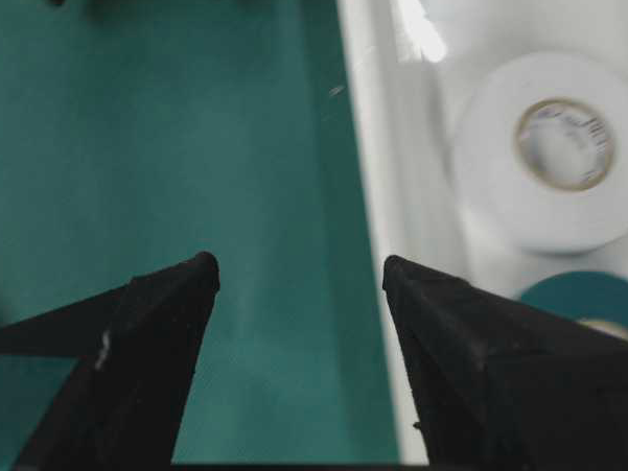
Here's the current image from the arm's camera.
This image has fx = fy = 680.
distance from camera to the white roll = 26.7 cm.
